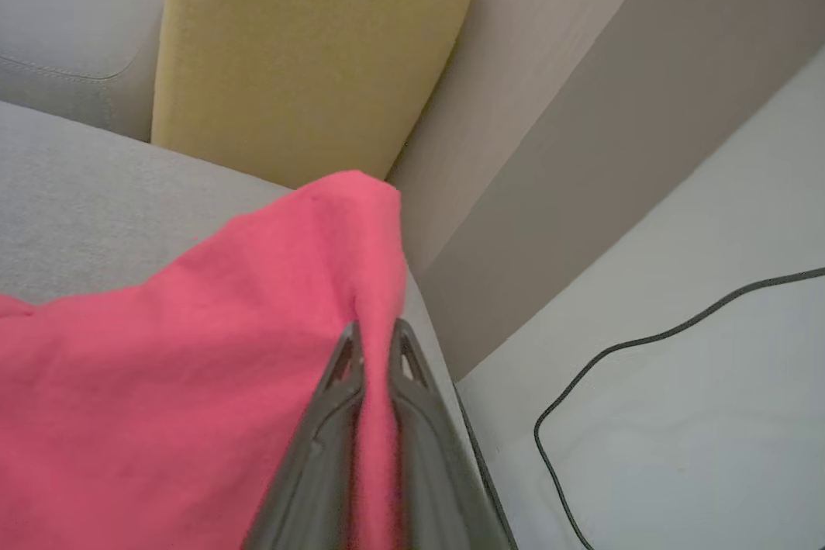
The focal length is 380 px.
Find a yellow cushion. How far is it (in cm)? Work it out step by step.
Pixel: (300, 70)
Edge pixels: (155, 89), (431, 89)
Apparent size = 431 - 155 = 276 px
Real size ≈ 31.6 cm
Distance = focal length · real size / apparent size = 380 · 31.6 / 276 = 43.5 cm
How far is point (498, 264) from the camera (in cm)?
48.9
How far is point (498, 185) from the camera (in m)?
0.396
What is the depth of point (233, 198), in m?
0.357
